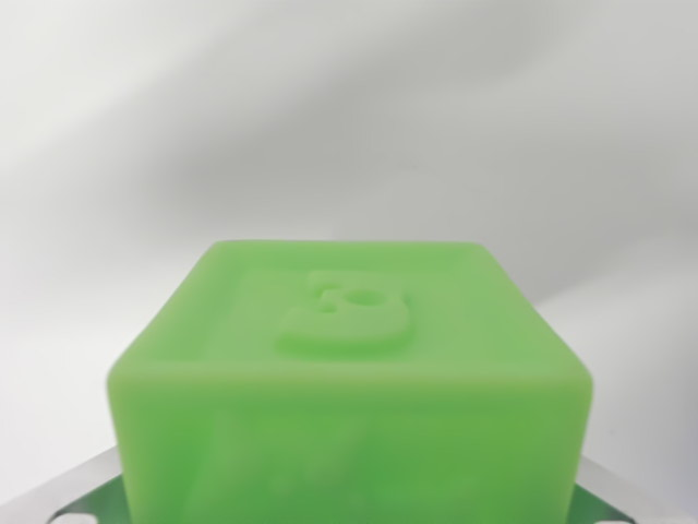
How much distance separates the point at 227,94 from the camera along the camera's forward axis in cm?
14.4

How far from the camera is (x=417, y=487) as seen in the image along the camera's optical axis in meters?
0.075

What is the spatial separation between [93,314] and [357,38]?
10.9 centimetres

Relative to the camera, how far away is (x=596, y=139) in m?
0.146

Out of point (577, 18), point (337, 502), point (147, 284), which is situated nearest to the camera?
point (337, 502)

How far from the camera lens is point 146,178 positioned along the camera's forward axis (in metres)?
0.151

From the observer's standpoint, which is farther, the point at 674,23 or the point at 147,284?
the point at 147,284

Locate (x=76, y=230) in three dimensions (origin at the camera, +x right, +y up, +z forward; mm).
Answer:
(-79, 9, 156)

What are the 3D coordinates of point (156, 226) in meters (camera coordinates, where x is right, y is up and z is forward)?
(-0.056, 0.010, 0.155)

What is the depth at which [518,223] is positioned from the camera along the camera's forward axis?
15.4cm

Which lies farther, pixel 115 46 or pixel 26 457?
pixel 26 457

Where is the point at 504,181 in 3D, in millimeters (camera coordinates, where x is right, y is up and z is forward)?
(40, 22, 150)

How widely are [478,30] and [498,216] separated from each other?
1.90 inches

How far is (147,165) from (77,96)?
2.4 centimetres

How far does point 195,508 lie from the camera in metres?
0.075

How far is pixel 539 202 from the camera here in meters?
0.152

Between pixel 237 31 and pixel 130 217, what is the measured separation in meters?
0.058

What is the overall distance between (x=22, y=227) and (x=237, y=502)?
0.393ft

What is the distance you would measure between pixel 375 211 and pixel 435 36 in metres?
0.047

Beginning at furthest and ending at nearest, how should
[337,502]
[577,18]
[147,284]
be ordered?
[147,284]
[577,18]
[337,502]

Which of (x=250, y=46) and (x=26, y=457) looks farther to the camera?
(x=26, y=457)

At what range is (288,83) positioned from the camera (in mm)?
143

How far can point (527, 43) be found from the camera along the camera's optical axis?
0.455 feet
